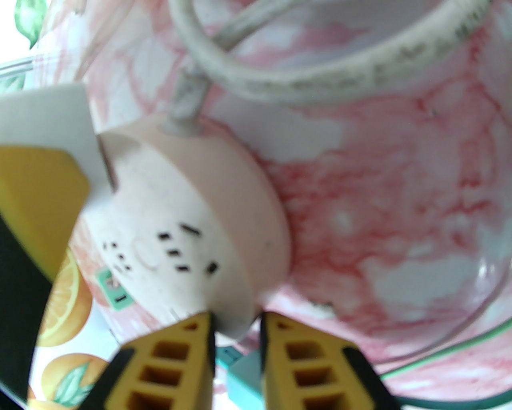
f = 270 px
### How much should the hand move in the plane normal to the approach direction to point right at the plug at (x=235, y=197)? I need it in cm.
left by 0.4cm, up by 5.0cm

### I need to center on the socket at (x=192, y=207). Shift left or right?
left

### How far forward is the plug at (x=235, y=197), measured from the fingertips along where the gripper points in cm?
0.8cm

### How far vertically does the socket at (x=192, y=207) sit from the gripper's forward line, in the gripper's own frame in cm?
up by 4.9cm

